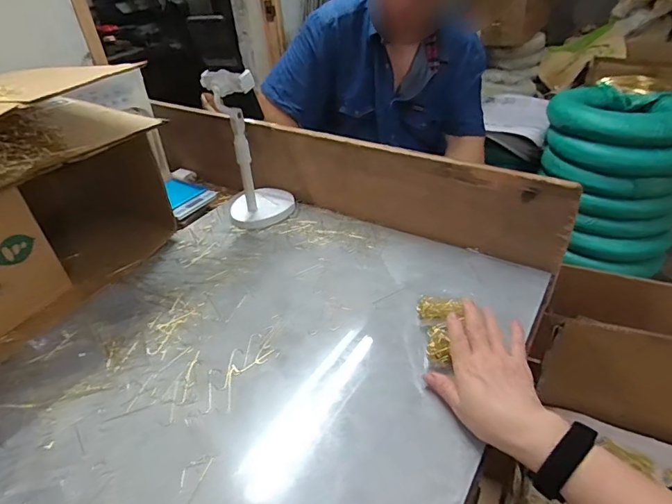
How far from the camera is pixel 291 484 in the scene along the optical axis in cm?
43.6

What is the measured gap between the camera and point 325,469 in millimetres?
448

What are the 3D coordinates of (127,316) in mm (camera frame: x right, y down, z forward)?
(-298, 92, 642)

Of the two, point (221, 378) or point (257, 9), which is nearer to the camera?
point (221, 378)

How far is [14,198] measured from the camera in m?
0.605

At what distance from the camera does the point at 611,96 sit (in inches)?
71.48

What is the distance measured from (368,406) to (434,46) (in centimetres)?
101.9

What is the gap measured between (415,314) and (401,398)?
5.11 inches

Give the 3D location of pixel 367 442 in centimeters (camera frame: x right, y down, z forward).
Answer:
(3.3, 19.9, 46.9)

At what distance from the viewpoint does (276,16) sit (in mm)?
1595

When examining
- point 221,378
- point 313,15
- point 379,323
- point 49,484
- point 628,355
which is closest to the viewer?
point 49,484

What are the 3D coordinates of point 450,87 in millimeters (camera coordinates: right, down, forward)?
(314, -451, 1230)

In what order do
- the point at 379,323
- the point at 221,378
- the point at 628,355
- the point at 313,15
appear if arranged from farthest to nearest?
the point at 313,15
the point at 628,355
the point at 379,323
the point at 221,378

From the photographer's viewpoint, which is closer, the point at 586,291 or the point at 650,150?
the point at 586,291

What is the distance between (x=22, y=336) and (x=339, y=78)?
95.4 cm

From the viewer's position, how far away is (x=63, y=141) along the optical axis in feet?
1.918

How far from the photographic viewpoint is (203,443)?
18.77 inches

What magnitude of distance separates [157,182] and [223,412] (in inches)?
17.16

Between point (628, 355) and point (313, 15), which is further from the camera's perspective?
point (313, 15)

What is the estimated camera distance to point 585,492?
373mm

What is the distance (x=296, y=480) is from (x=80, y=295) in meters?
0.453

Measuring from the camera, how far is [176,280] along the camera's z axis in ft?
2.344

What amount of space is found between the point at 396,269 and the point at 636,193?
124.7cm
